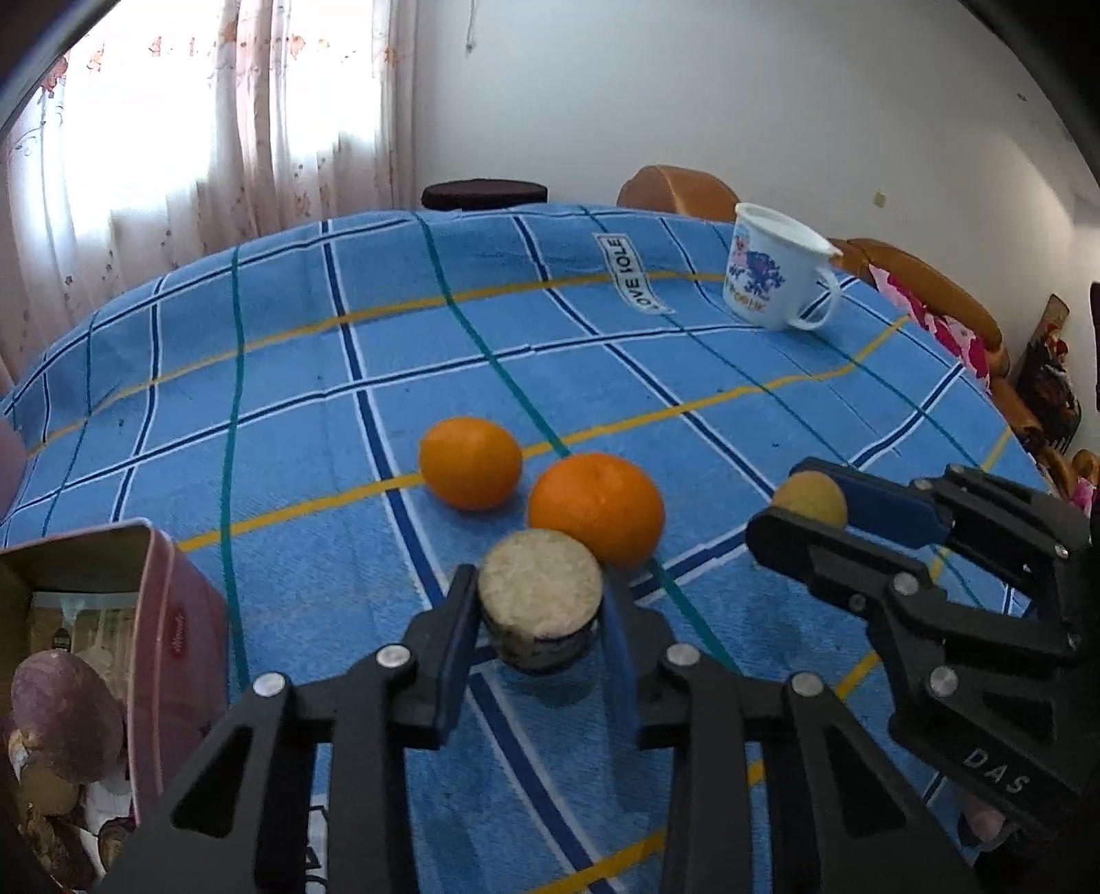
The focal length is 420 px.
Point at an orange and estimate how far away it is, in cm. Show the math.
Location: (597, 498)
Edges: (541, 475), (661, 533)
Size in the image = √((661 - 541)² + (533 - 475)²) = 133 px
Real size ≈ 4.4 cm
Depth = focal length × real size / size in the image = 420 × 4.4 / 133 = 13.9 cm
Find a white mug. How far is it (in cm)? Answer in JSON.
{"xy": [777, 265], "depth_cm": 27.7}
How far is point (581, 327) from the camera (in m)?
0.274
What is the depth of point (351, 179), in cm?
141.2
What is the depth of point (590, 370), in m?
0.237
